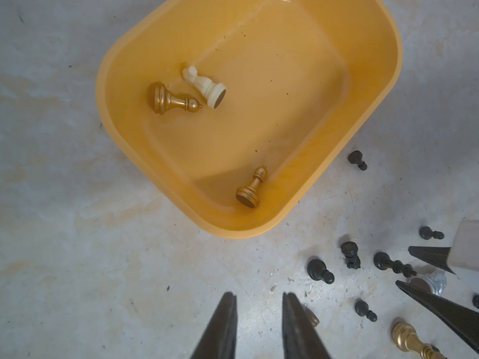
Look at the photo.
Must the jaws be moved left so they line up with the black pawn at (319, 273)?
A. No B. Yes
A
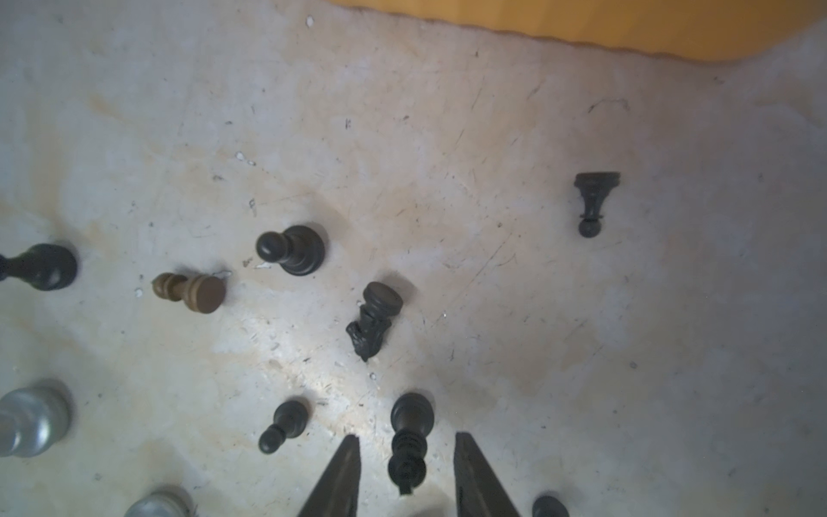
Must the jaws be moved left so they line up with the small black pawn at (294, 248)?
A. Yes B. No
A
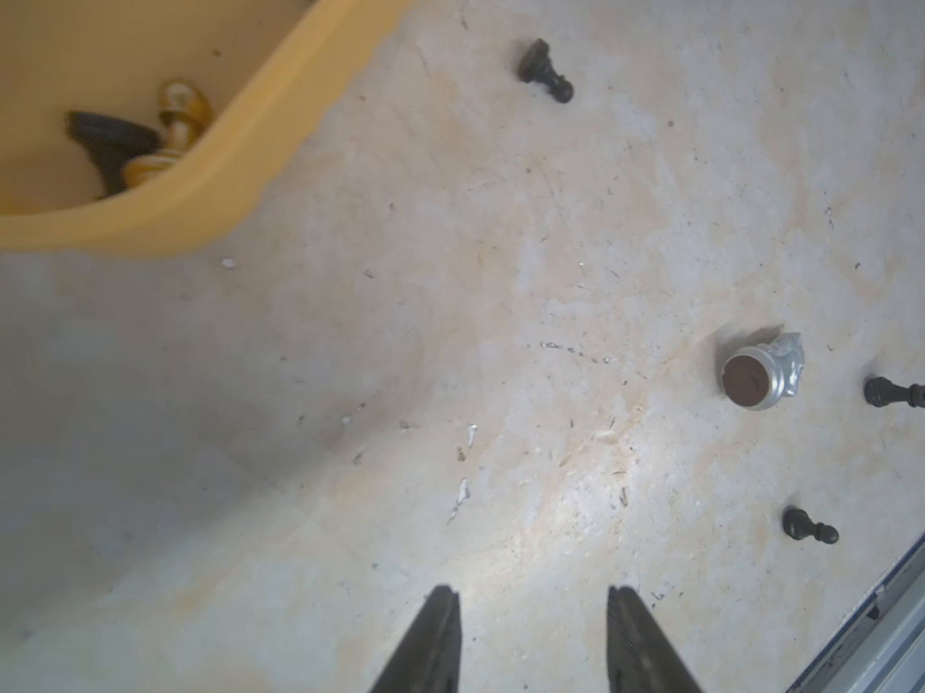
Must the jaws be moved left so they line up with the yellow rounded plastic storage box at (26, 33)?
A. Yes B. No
A
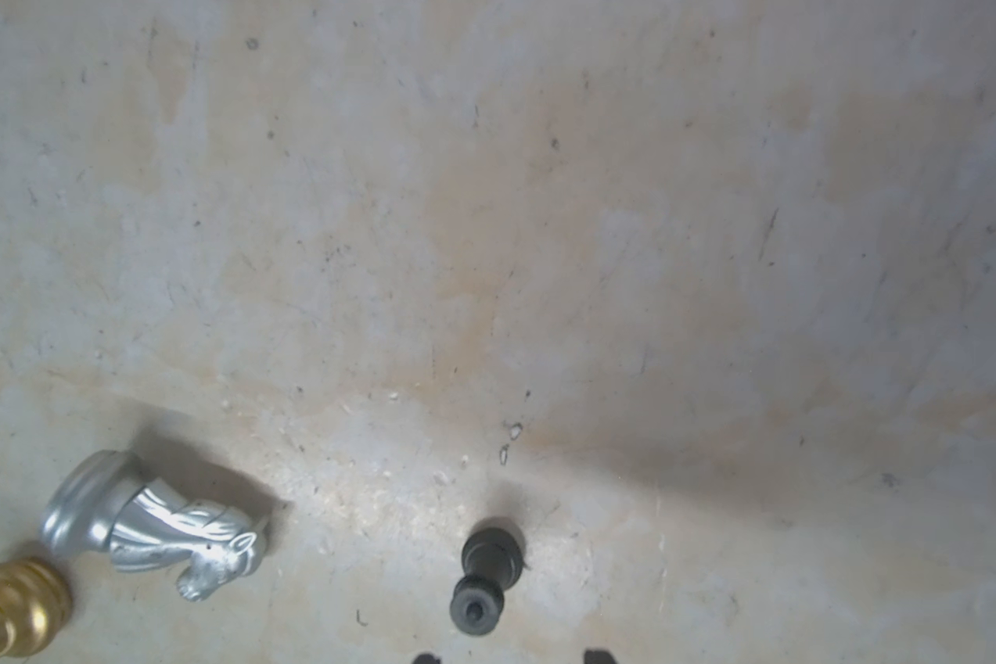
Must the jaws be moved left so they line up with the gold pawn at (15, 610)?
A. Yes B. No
A
